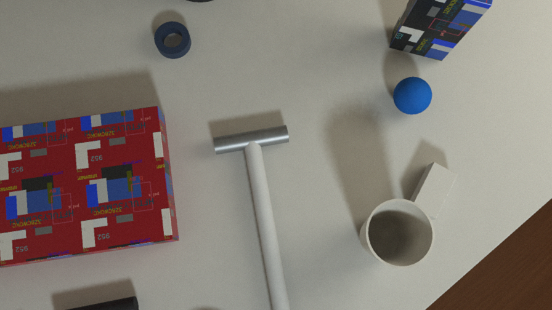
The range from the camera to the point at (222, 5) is 82.0 cm.
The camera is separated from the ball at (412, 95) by 74.0 cm.
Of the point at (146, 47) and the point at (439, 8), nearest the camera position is the point at (439, 8).
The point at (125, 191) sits 70.4 cm from the camera.
